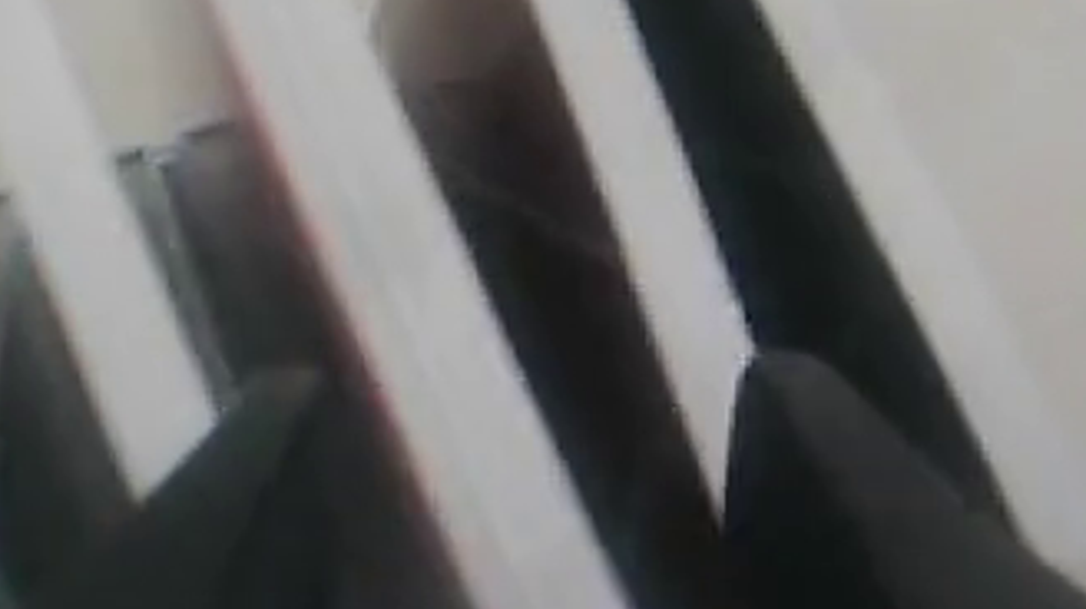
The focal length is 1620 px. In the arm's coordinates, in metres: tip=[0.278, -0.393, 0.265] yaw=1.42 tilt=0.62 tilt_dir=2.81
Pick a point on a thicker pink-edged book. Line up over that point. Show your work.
Thicker pink-edged book: pixel (412, 332)
Where the gripper would land: (468, 549)
Gap right in the image: about -0.007 m
Gap up in the image: about 0.024 m
Image right, in the arm's axes = (cos(yaw), sin(yaw)) = (cos(1.42), sin(1.42)) = (0.150, 0.989)
Image up, in the arm's axes = (-sin(yaw), cos(yaw)) = (-0.989, 0.150)
Move = gap right * image right + gap up * image up = -0.007 * (0.150, 0.989) + 0.024 * (-0.989, 0.150) = (-0.025, -0.003) m
Target = tip + move = (0.278, -0.393) + (-0.025, -0.003) = (0.253, -0.396) m
Distance to move = sqrt((-0.025)^2 + (-0.003)^2) = 0.025 m
Lined up already (within 0.02 m)? 0.025 >= 0.02, so no
